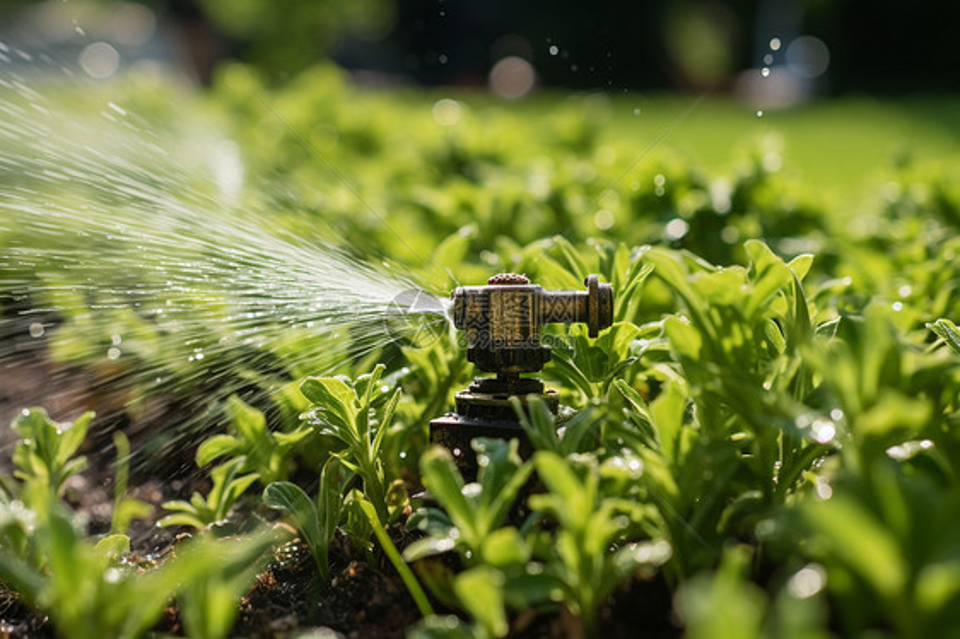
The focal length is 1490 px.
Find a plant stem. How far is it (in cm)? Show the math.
Pixel: (397, 561)
Opposite edges: (361, 499), (431, 615)
Apparent span = √((431 − 361)² + (615 − 499)²) = 135 px
Physical span ≈ 5.6 cm
Distance from the camera = focal length × physical span / apparent span = 1490 × 5.6 / 135 = 61.8 cm
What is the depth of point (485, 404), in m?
0.679
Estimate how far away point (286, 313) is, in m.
0.808
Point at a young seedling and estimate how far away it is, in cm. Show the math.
Pixel: (356, 426)
Opposite edges: (339, 378), (390, 520)
Apparent span = √((390 − 339)² + (520 − 378)²) = 151 px
Physical span ≈ 6.8 cm
Distance from the camera = focal length × physical span / apparent span = 1490 × 6.8 / 151 = 67.1 cm
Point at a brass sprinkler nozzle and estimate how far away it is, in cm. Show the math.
Pixel: (523, 320)
Opposite edges: (456, 327), (612, 301)
Apparent span = √((612 − 456)² + (327 − 301)²) = 158 px
Physical span ≈ 7.1 cm
Distance from the camera = focal length × physical span / apparent span = 1490 × 7.1 / 158 = 67.0 cm
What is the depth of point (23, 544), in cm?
66.6
